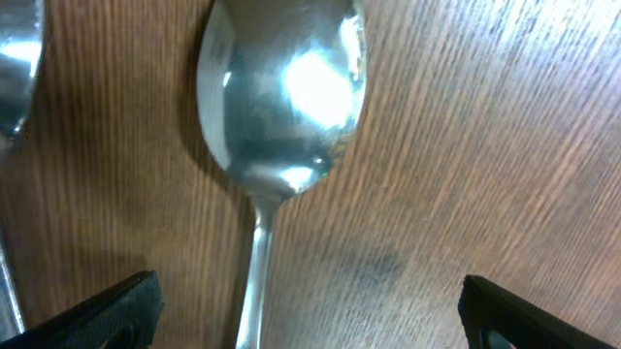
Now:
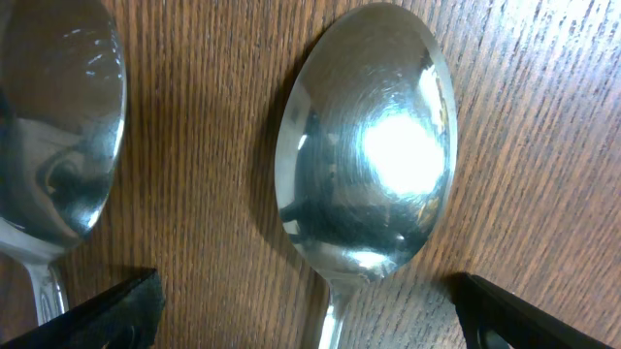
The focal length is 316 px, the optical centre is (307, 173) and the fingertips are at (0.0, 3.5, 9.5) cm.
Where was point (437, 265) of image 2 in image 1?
[358, 191]
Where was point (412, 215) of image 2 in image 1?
[327, 146]
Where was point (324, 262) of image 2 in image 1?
[253, 185]
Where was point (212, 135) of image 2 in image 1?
[141, 58]
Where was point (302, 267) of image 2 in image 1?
[235, 192]
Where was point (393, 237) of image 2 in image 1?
[311, 162]
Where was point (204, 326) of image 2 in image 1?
[144, 252]
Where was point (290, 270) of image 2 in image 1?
[224, 196]
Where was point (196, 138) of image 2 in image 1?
[125, 60]
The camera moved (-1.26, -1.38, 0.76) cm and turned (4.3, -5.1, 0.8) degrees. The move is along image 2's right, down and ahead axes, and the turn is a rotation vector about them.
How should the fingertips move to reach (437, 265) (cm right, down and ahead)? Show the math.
Match in image 1: (358, 191)
Lens distortion: small
Without the rotation = (358, 191) rotated by (-4.3, 5.1, -0.8) degrees = (388, 215)
Parallax in y = 215 - 265 = -50 px
Pixels from centre = 215 - 173 = 42 px
Depth = (focal length × move down - pixels from centre × move ahead) / parallax = (316 × (-1.38) - 42 × 0.76) / (-50) = (-436.08 - 31.92) / (-50) = -468 / (-50) = 9.4 cm
Right of the camera = (x - centre x) × depth / focal length = (437 - 307) × 9.4 / 316 = 3.9 cm
Down from the camera = (y - centre y) × depth / focal length = (265 - 173) × 9.4 / 316 = 2.7 cm
Offset = (right, down, depth) - fingertips = (3.9, 2.7, 9.4) - (0.0, 3.5, 9.5) = (3.9, -0.8, -0.1) cm
If I closed now, would that point be between the fingertips? maybe
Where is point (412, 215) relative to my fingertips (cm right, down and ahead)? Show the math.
Match in image 1: (327, 146)
Lens distortion: small
Without the rotation = (327, 146) rotated by (-4.3, 5.1, -0.8) degrees = (355, 169)
Parallax in x = 355 - 412 = -57 px
Pixels from centre = 355 - 307 = 48 px
Depth = (focal length × move right - pixels from centre × move ahead) / parallax = (316 × (-1.26) - 48 × 0.76) / (-57) = (-398.16 - 36.48) / (-57) = -434.64 / (-57) = 7.6 cm
Right of the camera = (x - centre x) × depth / focal length = (412 - 307) × 7.6 / 316 = 2.5 cm
Down from the camera = (y - centre y) × depth / focal length = (215 - 173) × 7.6 / 316 = 1.0 cm
Offset = (right, down, depth) - fingertips = (2.5, 1.0, 7.6) - (0.0, 3.5, 9.5) = (2.5, -2.5, -1.9) cm
If I closed now, would that point be between the fingertips? no
